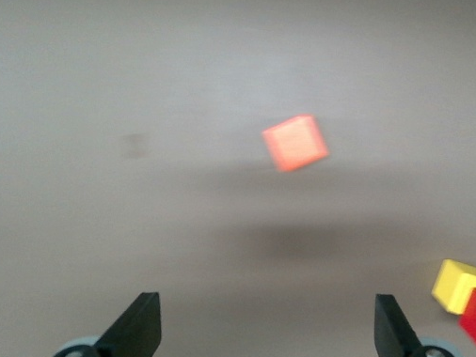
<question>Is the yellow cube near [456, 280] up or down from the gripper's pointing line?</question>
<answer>Down.</answer>
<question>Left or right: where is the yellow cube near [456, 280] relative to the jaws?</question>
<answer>Right.</answer>
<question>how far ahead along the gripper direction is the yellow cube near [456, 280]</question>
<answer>25.6 centimeters.</answer>
